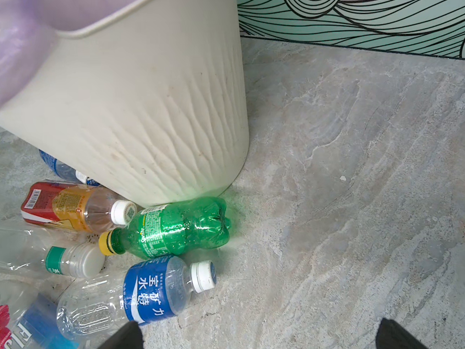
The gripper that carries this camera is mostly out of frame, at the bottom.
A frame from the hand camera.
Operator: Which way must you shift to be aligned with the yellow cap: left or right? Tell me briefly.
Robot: Should be left.
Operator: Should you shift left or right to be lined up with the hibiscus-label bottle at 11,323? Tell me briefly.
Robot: Looks like left.
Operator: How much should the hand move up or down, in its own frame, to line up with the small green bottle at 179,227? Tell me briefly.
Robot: Go 66mm down.
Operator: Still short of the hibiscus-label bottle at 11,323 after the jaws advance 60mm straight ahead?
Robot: yes
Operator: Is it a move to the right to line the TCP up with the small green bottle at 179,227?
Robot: no
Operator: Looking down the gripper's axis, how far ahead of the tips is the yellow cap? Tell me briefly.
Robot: That'd be 186mm.
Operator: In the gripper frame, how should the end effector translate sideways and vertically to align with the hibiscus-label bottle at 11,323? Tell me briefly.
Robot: You'd move 264mm left and 143mm down.
